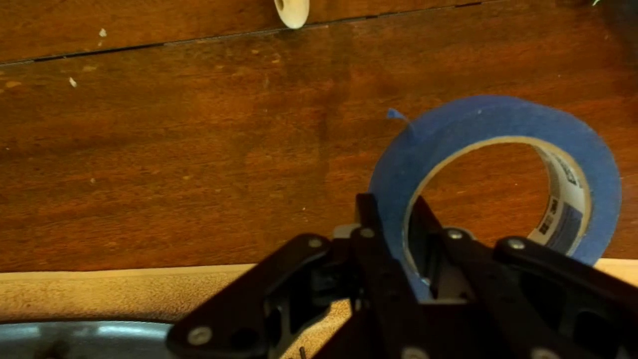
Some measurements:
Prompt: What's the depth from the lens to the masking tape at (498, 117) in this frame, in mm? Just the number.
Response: 141

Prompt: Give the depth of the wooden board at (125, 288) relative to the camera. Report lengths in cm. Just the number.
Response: 30.6

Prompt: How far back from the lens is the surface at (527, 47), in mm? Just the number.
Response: 286

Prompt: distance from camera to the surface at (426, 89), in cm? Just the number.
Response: 28.7

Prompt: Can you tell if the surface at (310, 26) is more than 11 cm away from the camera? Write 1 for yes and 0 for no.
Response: 1

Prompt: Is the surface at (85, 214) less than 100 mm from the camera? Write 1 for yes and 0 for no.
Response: 0

